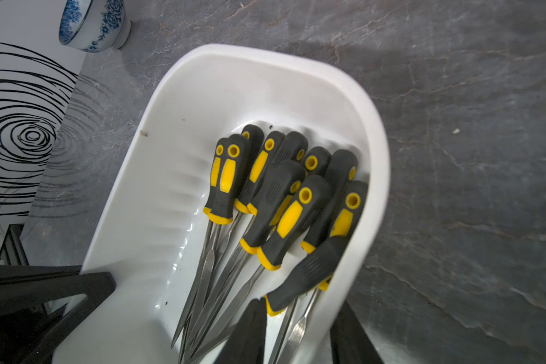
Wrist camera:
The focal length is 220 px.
**Is the white plastic storage box at (227, 53) at a distance of less than 8cm from the tips of the gripper fingers? True or false?**
false

**Which way and how far, on each of its three axes, should the hand travel to reach the black-and-yellow-handled steel file at (313, 270)? Give it in cm.**
right: 0.7cm, up: 0.2cm, forward: 1.8cm

